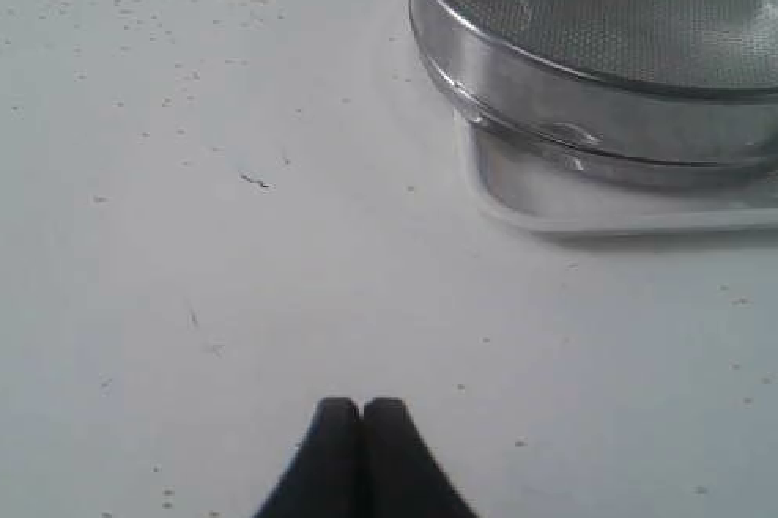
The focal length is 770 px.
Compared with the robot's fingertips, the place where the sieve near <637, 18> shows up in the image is higher.
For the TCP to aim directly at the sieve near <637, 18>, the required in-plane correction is 0.13 m right and 0.05 m up.
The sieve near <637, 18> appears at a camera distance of 0.35 m.
